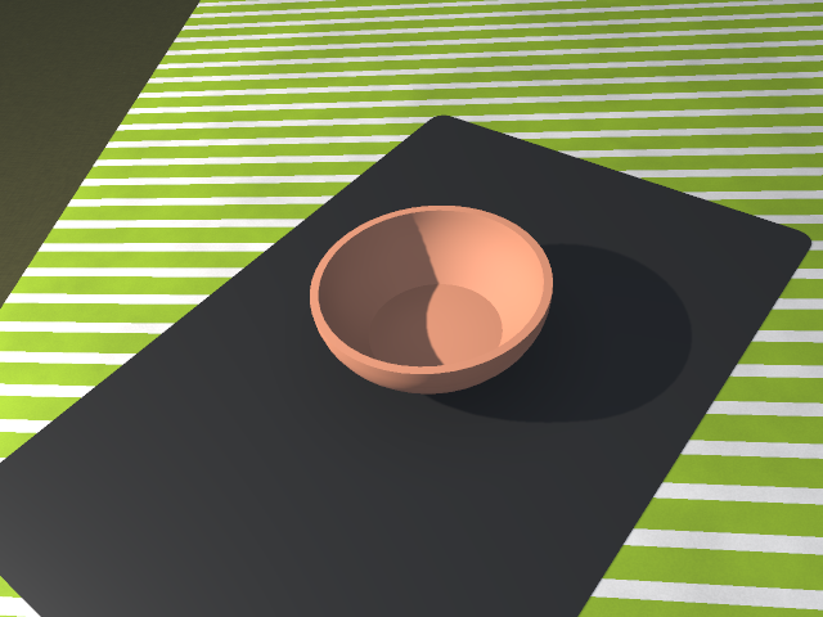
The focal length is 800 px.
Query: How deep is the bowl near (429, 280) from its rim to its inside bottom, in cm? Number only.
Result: 3.3
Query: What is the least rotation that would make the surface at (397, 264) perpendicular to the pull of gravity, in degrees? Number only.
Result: 50
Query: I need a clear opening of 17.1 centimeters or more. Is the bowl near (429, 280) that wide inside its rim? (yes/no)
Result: no
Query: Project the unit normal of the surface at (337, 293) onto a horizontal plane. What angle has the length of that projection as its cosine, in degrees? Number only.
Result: 26
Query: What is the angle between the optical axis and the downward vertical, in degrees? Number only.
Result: 45
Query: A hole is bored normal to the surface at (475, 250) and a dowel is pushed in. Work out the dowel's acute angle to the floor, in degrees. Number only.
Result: 32
